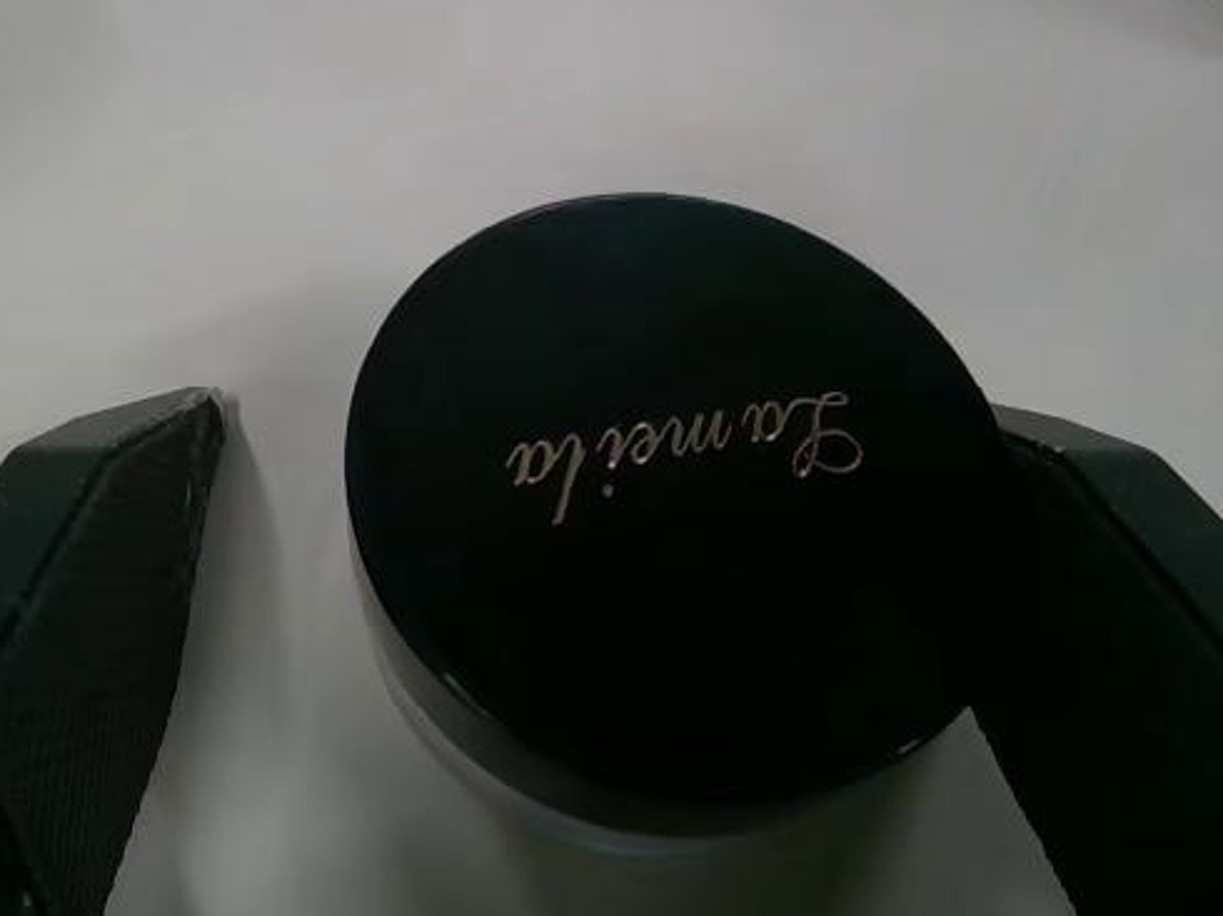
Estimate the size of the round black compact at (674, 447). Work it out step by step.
Physical span ≈ 5.1 cm
Edge pixels: (612, 835), (714, 204)
Span in the image = √((714 - 612)² + (835 - 204)²) = 639 px
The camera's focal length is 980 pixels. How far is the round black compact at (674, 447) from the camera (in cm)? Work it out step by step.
Distance = focal length × physical span / span in the image = 980 × 5.1 / 639 = 7.8 cm
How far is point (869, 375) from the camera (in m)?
0.08
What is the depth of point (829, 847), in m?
0.08
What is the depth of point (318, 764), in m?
0.09
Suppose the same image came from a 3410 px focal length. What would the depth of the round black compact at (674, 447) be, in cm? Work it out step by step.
Distance = focal length × physical span / span in the image = 3410 × 5.1 / 639 = 27.2 cm
